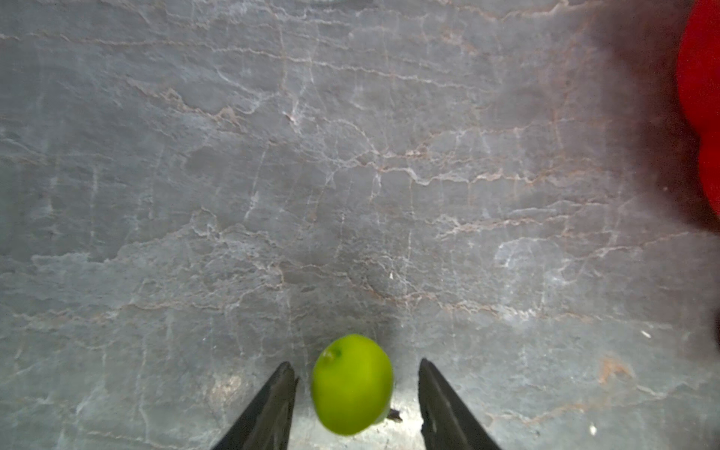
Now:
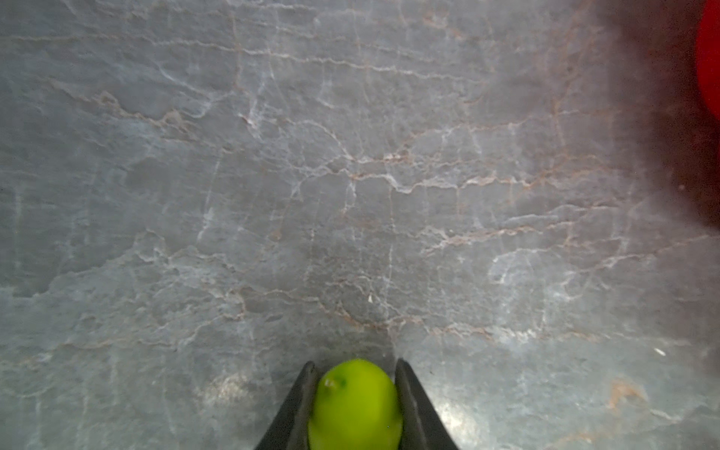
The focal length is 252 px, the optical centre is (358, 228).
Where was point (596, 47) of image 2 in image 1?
[590, 64]
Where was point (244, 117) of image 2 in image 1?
[287, 115]
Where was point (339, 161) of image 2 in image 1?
[367, 155]
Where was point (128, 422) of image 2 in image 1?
[180, 375]
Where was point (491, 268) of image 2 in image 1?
[497, 253]
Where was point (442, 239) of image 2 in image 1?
[455, 226]
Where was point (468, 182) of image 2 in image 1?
[478, 177]
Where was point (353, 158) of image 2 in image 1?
[379, 153]
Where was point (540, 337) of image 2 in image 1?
[540, 316]
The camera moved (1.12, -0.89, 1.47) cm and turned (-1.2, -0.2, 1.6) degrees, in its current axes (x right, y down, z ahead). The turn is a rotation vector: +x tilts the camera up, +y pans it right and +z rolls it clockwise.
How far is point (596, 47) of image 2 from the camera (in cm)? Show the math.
Same point in image 1: (590, 64)
Lens distortion: small, but non-square pixels can throw off triangulation
Estimated depth ≈ 11.3 cm
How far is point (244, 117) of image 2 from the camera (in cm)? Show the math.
Same point in image 1: (287, 115)
Lens distortion: small, but non-square pixels can throw off triangulation
Estimated depth ≈ 9.7 cm
